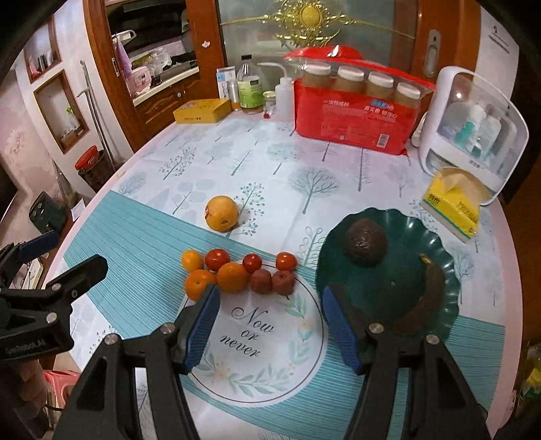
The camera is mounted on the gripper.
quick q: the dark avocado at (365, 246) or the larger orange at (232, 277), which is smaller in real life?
the larger orange

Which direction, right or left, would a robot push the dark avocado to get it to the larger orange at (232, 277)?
left

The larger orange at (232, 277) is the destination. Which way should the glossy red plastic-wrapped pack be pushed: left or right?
left

